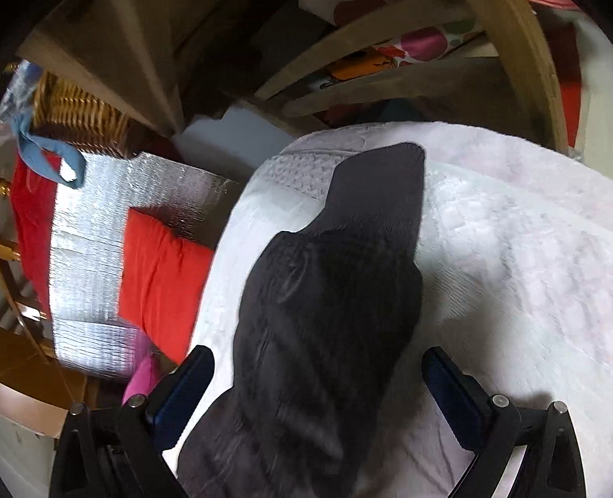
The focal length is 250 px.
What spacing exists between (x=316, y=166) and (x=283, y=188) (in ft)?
0.225

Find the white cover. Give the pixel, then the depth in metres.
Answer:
(514, 271), 0.082 metres

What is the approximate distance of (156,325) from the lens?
2.083 feet

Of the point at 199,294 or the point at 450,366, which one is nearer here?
the point at 450,366

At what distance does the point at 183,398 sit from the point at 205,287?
0.487m

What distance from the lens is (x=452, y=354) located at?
9.4 centimetres

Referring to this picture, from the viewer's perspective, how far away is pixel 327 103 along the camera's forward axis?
1.454 ft

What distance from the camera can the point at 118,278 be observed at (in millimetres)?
672

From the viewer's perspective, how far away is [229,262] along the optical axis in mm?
413

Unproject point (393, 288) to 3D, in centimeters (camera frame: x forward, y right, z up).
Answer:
(11.6, 4.3, -1.9)

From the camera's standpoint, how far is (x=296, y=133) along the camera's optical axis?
72.7 cm

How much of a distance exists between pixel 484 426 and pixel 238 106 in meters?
0.833

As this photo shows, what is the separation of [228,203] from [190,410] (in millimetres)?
741

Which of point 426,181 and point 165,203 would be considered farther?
point 165,203

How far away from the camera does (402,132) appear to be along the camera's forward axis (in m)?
0.172

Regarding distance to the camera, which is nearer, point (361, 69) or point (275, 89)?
point (361, 69)

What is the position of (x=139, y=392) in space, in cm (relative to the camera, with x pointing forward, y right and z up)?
(55.8, -53.7, -43.3)

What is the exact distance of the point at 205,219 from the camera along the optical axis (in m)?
0.745
